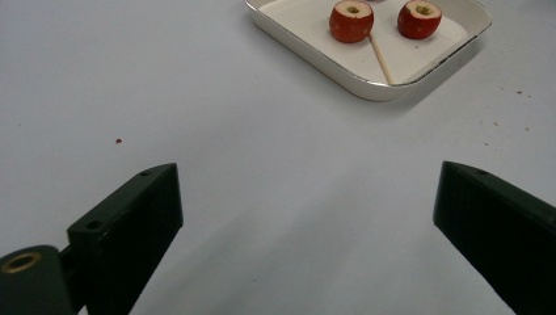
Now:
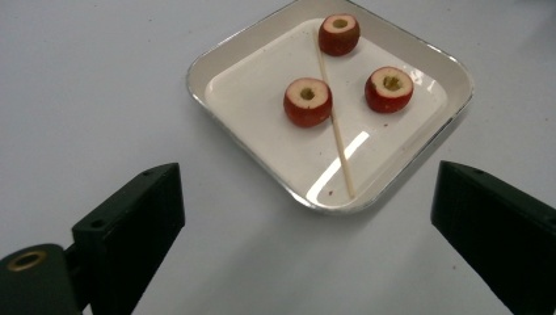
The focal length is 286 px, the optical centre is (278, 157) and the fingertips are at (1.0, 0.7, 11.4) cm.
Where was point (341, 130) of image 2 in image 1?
[379, 48]
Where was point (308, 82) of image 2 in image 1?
[353, 2]
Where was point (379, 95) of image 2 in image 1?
[413, 16]
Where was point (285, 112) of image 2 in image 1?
[331, 28]
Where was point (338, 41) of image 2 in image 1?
out of view
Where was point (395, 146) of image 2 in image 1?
[426, 61]
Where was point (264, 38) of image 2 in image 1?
out of view
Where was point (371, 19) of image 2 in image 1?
out of view
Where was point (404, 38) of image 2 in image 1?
out of view
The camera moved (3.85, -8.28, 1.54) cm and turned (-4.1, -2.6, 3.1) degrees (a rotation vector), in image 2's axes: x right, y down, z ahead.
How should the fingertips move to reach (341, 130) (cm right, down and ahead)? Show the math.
In image 1: (379, 48)
Lens distortion: small
Corrected for the turn = (379, 48) rotated by (4.1, 2.6, -3.1) degrees = (390, 16)
Shift in y = 16 - 130 = -114 px
Pixels from centre = 16 - 157 = -141 px
Depth = (focal length · move down - pixels from centre · move ahead) / shift = (286 · (-8.28) - (-141) · 1.54) / (-114) = (-2368.08 - (-217.14)) / (-114) = -2150.94 / (-114) = 18.9 cm
Right of the camera = (x - centre x) · depth / focal length = (341 - 278) · 18.9 / 286 = 4.2 cm
Down from the camera = (y - centre y) · depth / focal length = (130 - 157) · 18.9 / 286 = -1.8 cm
From the fingertips = (right, down, depth) - fingertips = (4.2, -1.8, 18.9) - (1.0, 0.7, 11.4) = (3.2, -2.5, 7.5) cm
Between the fingers? no
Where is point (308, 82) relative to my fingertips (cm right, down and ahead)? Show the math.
In image 1: (353, 2)
Lens distortion: small
Corrected for the turn = (353, 2) rotated by (4.1, 2.6, -3.1) degrees = (361, -32)
Shift in y = -32 - 82 = -114 px
Pixels from centre = -32 - 157 = -189 px
Depth = (focal length · move down - pixels from centre · move ahead) / shift = (286 · (-8.28) - (-189) · 1.54) / (-114) = (-2368.08 - (-291.06)) / (-114) = -2077.02 / (-114) = 18.2 cm
Right of the camera = (x - centre x) · depth / focal length = (308 - 278) · 18.2 / 286 = 1.9 cm
Down from the camera = (y - centre y) · depth / focal length = (82 - 157) · 18.2 / 286 = -4.8 cm
From the fingertips = (right, down, depth) - fingertips = (1.9, -4.8, 18.2) - (1.0, 0.7, 11.4) = (0.9, -5.5, 6.8) cm
Between the fingers? no
